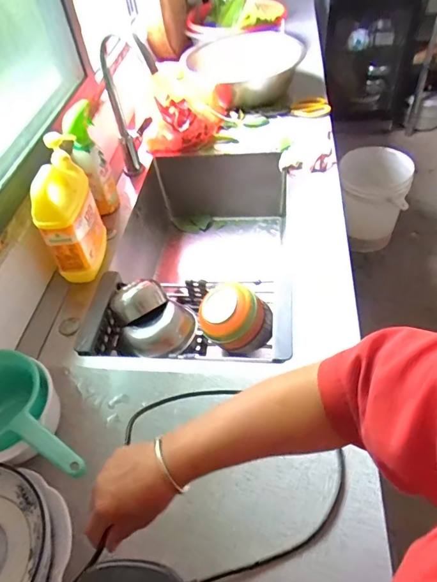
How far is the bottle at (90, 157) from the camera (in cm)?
89.6
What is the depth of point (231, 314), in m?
0.716
